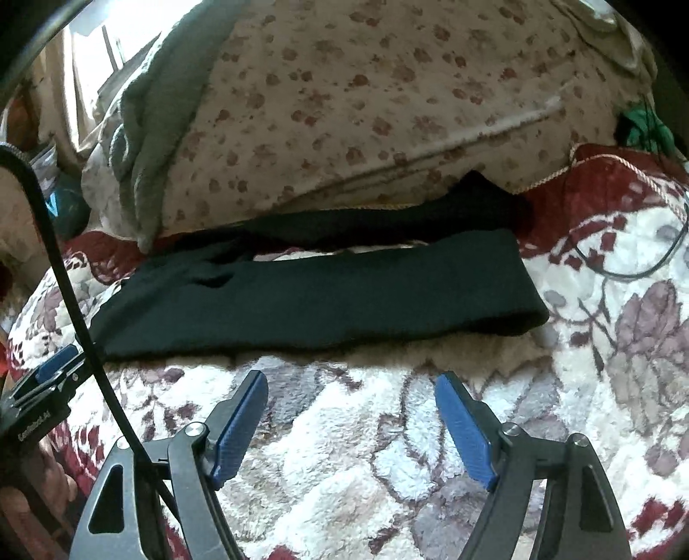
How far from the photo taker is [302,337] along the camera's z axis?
191 millimetres

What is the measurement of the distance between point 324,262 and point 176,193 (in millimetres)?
417

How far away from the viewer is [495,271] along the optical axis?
17.7cm

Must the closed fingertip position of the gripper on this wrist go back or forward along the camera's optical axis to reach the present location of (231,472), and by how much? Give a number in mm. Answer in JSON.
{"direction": "back", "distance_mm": 66}

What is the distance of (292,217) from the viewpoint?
340 millimetres

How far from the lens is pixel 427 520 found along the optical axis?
10.5 cm

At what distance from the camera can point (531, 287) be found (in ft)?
0.512

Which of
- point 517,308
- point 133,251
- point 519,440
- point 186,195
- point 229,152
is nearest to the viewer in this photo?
point 519,440

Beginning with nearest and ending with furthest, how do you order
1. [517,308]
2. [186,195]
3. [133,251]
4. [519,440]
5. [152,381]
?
[519,440] < [517,308] < [152,381] < [186,195] < [133,251]

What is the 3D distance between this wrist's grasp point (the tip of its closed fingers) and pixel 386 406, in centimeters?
4.6

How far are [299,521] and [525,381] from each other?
0.172m

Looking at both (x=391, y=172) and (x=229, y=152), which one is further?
(x=229, y=152)

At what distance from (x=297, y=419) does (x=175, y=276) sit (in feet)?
0.872

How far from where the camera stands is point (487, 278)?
175mm

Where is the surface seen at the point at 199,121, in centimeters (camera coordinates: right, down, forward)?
(-29.7, -36.7, 37.5)

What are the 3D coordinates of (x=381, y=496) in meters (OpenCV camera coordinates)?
(0.019, 0.108, 0.120)

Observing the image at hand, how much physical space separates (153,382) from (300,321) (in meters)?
0.169

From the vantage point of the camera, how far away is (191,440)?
6.2 cm

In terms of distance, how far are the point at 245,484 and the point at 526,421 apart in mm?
185

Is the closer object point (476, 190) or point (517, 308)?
point (517, 308)

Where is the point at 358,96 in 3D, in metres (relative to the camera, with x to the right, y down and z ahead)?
(0.017, -0.324, 0.319)

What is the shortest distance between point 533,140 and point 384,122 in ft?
0.747

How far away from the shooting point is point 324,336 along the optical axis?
186 millimetres

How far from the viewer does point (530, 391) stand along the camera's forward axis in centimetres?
14.2

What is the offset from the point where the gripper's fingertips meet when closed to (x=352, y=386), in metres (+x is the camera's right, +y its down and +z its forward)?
(0.002, 0.018, 0.042)

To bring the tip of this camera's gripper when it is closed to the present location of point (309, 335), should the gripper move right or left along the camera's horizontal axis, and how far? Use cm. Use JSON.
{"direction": "left", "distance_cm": 2.8}

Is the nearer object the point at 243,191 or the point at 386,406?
the point at 386,406
